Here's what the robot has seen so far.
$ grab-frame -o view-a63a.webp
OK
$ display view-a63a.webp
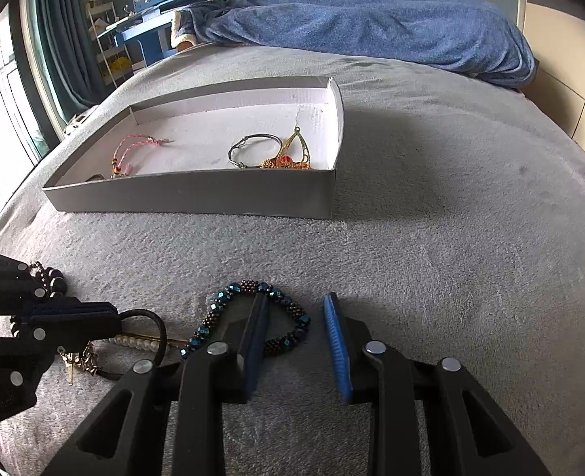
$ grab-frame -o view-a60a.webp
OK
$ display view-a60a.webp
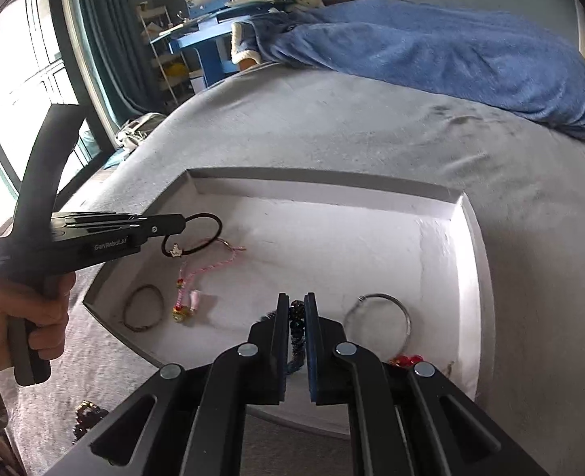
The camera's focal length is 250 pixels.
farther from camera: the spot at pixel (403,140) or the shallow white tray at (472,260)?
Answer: The spot at pixel (403,140).
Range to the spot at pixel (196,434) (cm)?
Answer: 4.2 cm.
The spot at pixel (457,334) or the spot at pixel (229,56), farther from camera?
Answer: The spot at pixel (229,56).
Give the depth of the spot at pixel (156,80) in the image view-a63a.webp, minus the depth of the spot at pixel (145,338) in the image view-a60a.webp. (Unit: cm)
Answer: 30.4 cm.
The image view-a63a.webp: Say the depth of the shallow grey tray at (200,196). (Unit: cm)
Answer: 14.7 cm.
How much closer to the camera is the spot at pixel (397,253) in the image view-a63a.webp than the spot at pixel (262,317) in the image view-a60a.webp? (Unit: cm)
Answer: 3.3 cm.
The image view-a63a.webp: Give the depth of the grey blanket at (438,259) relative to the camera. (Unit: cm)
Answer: 12.8 cm.
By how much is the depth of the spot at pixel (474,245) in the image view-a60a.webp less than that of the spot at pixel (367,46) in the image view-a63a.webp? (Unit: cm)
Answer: 46.5 cm.
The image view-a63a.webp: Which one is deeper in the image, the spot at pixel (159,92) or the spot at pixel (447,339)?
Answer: The spot at pixel (159,92).
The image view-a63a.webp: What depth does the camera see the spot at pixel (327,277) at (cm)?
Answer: 12.7 cm.
